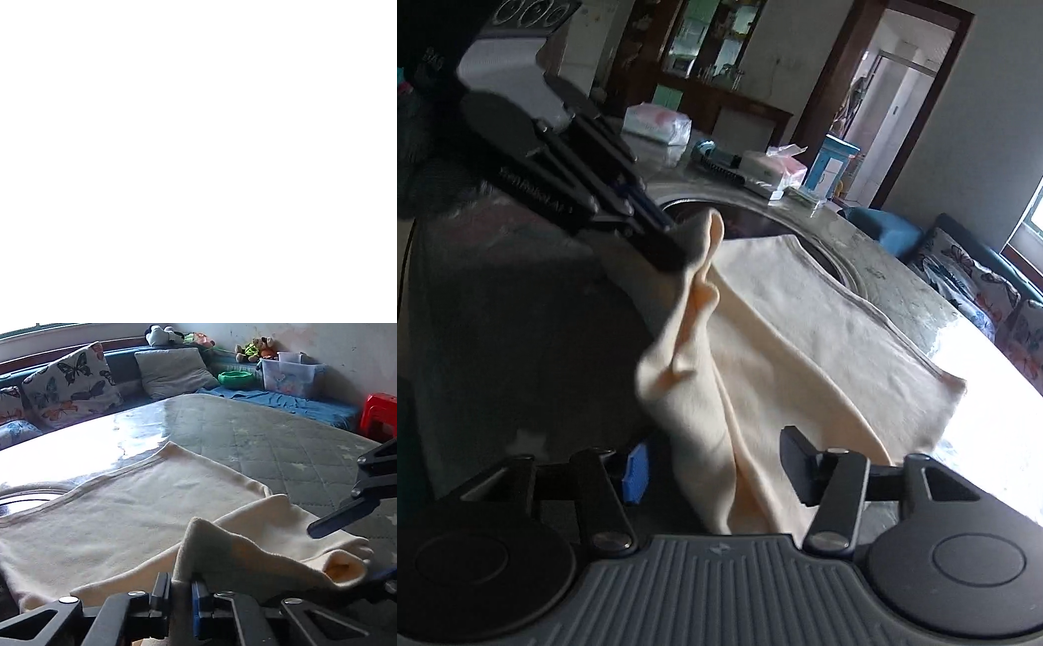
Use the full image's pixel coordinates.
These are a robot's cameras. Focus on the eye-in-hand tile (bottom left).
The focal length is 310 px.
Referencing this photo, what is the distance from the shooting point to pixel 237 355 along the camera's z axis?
8.030 feet

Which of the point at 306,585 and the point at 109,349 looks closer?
the point at 306,585

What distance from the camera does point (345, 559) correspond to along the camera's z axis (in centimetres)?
20.5

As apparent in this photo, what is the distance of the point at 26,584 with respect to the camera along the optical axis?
22.7 cm

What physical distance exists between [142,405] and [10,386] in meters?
0.91

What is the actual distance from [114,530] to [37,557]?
83 millimetres

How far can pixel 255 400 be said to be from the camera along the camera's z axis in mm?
1993

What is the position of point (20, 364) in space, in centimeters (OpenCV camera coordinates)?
(-136.7, -96.5, 201.9)

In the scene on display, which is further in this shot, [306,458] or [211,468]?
[306,458]

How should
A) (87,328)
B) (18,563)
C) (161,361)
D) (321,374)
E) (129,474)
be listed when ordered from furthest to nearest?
1. (87,328)
2. (161,361)
3. (321,374)
4. (129,474)
5. (18,563)

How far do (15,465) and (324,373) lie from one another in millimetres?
2181

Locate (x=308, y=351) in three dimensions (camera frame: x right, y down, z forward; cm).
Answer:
(84.7, -102.2, 213.9)

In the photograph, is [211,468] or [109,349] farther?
[109,349]

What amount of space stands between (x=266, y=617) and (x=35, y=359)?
8.606 ft

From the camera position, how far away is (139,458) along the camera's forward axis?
0.46m

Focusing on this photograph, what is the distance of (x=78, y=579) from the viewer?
0.24 m

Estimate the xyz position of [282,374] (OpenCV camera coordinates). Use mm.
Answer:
(610, -798, 2107)

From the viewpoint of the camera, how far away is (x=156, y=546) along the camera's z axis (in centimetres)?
27.5

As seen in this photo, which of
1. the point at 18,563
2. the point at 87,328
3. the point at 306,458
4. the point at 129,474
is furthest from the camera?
the point at 87,328

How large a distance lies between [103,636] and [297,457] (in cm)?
42.4

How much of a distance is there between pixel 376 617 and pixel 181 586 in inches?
6.18

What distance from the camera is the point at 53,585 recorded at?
0.23 m

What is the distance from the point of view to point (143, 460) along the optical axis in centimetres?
43.2
